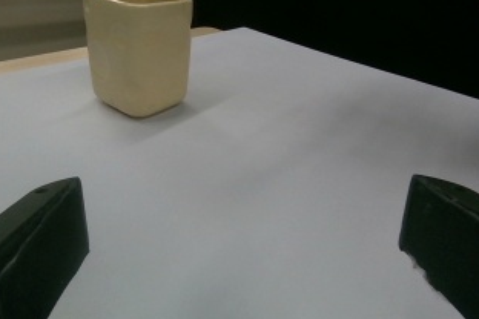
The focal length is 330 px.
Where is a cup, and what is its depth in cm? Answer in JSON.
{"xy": [138, 16], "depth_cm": 27.8}
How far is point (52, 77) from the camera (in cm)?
40.3
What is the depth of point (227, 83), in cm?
44.5
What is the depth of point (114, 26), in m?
0.289
